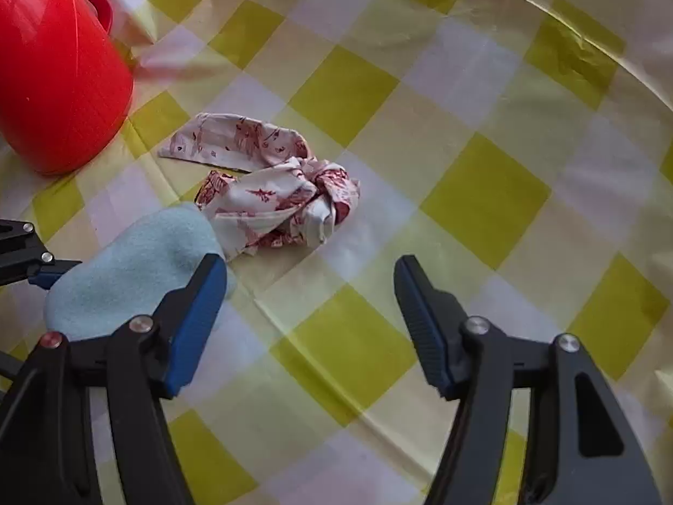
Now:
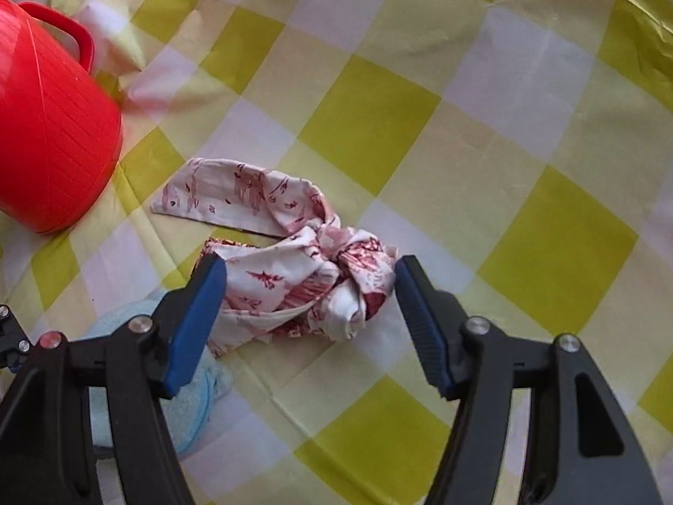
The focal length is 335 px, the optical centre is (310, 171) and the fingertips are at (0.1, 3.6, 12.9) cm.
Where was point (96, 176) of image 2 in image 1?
[107, 128]
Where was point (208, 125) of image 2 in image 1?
[212, 91]
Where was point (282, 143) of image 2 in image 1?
[275, 107]
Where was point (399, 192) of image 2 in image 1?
[363, 145]
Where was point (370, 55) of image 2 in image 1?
[349, 46]
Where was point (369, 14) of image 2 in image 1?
[352, 16]
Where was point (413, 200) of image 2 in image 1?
[373, 152]
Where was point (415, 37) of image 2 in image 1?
[385, 35]
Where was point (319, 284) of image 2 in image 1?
[302, 198]
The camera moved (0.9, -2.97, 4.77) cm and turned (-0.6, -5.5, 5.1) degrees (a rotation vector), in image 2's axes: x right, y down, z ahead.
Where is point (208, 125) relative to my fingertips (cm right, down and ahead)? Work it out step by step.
Match in image 1: (212, 91)
Lens distortion: small
Corrected for the turn = (212, 91) rotated by (0.6, 5.5, -5.1) degrees = (239, 97)
Disparity in x = 239 - 208 = 31 px
Pixels from centre = 239 - 310 = -71 px
Depth = (focal length * move right - pixels from centre * move ahead) / disparity = (335 * 0.9 - (-71) * 4.77) / 31 = (301.5 - (-338.67)) / 31 = 640.17 / 31 = 20.7 cm
Right of the camera ~ -6.6 cm
Down from the camera ~ -2.9 cm
From the fingertips = (right, down, depth) - fingertips = (-6.6, -2.9, 20.7) - (0.1, 3.6, 12.9) = (-6.7, -6.5, 7.8) cm
Between the fingers? no
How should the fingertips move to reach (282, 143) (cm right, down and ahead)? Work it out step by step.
Match in image 1: (275, 107)
Lens distortion: small
Corrected for the turn = (275, 107) rotated by (0.6, 5.5, -5.1) degrees = (302, 106)
Disparity in y = 106 - 143 = -37 px
Pixels from centre = 106 - 171 = -65 px
Depth = (focal length * move down - pixels from centre * move ahead) / disparity = (335 * (-2.97) - (-65) * 4.77) / (-37) = (-994.95 - (-310.05)) / (-37) = -684.9 / (-37) = 18.5 cm
Right of the camera = (x - centre x) * depth / focal length = (282 - 310) * 18.5 / 335 = -1.5 cm
Down from the camera = (y - centre y) * depth / focal length = (143 - 171) * 18.5 / 335 = -1.5 cm
From the fingertips = (right, down, depth) - fingertips = (-1.5, -1.5, 18.5) - (0.1, 3.6, 12.9) = (-1.6, -5.1, 5.6) cm
Between the fingers? no
